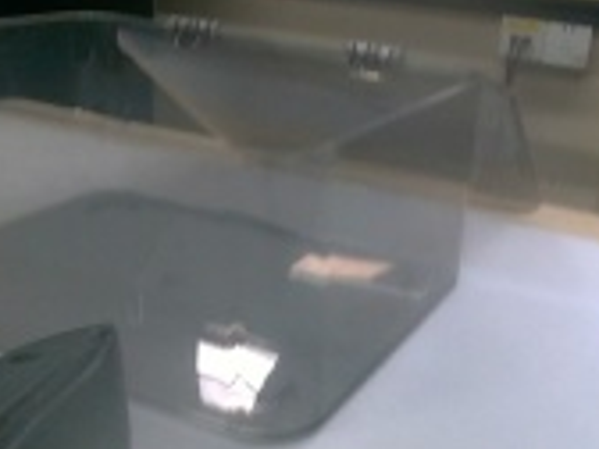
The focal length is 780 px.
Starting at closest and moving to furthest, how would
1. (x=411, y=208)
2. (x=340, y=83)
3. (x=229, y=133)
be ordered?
1. (x=411, y=208)
2. (x=340, y=83)
3. (x=229, y=133)

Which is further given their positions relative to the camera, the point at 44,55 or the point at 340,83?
the point at 44,55

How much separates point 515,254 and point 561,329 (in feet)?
0.262

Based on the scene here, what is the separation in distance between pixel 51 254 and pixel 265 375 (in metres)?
0.083

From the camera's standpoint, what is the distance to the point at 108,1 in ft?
4.806

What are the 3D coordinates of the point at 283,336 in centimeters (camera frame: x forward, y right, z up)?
(23.7, -0.4, -3.4)

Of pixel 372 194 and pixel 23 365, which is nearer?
pixel 23 365

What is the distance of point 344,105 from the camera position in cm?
39.0

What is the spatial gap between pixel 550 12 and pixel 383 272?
2.956ft

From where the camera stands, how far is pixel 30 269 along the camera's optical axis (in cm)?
27.9

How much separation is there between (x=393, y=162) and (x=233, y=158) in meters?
0.068

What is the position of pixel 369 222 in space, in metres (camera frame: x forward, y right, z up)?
(0.259, 0.024, 0.000)

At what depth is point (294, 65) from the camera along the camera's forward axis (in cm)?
39.6

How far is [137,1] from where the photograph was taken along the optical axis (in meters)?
1.439

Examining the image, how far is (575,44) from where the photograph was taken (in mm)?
1389

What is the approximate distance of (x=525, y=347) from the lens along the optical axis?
30.6 cm

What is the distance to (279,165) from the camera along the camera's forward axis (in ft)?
0.703

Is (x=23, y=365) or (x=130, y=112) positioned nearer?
(x=23, y=365)

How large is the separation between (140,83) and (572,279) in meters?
0.254

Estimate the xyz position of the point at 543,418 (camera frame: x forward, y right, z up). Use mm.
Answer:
(261, 87, -69)

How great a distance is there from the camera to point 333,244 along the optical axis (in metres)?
0.237

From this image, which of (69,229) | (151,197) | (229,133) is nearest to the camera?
(151,197)

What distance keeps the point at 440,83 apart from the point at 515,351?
0.130 m
